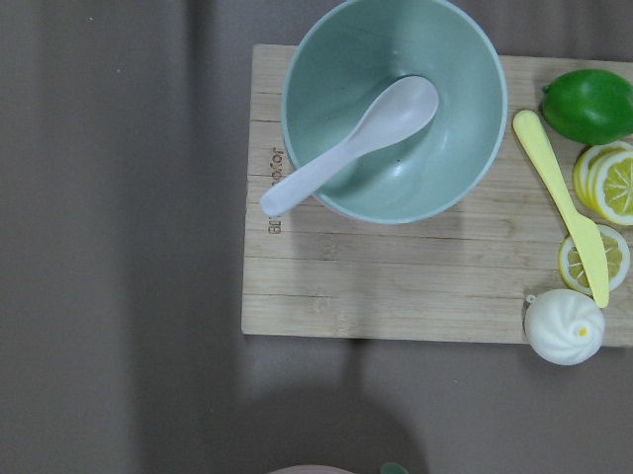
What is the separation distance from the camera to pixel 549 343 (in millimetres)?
352

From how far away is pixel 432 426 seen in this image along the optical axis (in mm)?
390

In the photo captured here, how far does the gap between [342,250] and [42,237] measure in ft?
0.828

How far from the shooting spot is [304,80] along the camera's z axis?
0.282 metres

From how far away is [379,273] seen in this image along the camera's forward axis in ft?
1.244

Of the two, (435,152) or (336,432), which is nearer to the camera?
(435,152)

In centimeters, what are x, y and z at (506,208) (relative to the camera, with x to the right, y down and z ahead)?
(15.8, -2.2, 38.1)

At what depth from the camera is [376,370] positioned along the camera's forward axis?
38.9 cm

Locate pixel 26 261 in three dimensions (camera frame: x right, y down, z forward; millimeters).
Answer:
(-245, 22, 383)

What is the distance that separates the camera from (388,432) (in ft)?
1.277

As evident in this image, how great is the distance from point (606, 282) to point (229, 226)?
0.314 m

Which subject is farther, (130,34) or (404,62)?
(130,34)

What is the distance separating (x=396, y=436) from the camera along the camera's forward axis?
0.389 metres

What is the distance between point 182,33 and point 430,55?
21.3cm

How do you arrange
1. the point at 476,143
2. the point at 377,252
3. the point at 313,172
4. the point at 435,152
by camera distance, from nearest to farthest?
the point at 313,172
the point at 476,143
the point at 435,152
the point at 377,252

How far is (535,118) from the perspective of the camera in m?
0.371

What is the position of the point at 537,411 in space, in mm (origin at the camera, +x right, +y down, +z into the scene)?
(188, 151, 391)

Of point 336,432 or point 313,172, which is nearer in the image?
point 313,172

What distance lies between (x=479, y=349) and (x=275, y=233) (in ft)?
0.654

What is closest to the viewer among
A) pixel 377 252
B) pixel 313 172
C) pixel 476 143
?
pixel 313 172

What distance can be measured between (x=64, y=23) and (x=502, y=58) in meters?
0.369

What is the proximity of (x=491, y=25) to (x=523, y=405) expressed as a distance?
0.327m

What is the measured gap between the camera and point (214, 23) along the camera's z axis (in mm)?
386
